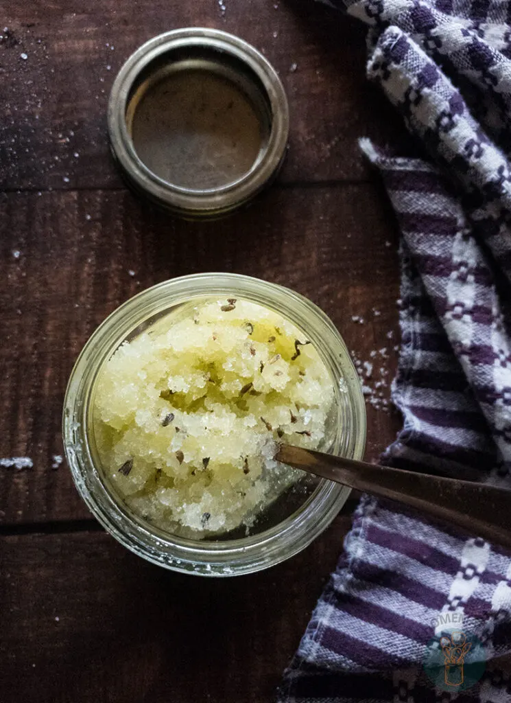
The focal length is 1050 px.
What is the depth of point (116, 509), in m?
0.32
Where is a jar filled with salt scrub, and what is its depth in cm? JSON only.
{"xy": [211, 423], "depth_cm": 30.3}
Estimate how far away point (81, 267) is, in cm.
35.9
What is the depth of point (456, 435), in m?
0.36
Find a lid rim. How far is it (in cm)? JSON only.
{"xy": [171, 189], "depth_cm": 35.0}
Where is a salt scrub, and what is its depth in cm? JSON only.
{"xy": [209, 414], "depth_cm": 30.6}
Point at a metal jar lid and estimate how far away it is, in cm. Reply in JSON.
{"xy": [198, 121], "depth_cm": 36.6}
